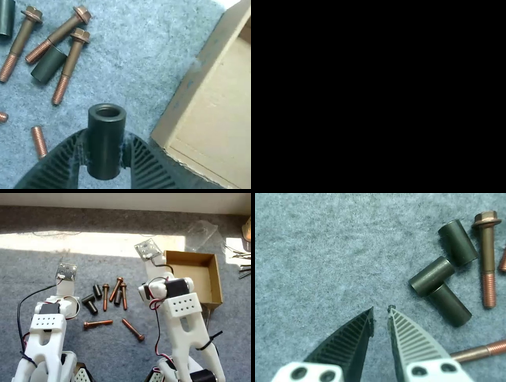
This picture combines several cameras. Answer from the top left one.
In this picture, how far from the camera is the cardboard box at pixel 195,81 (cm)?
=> 19.5 centimeters
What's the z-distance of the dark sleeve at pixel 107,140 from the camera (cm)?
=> 10.8 centimeters
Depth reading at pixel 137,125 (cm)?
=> 23.0 centimeters
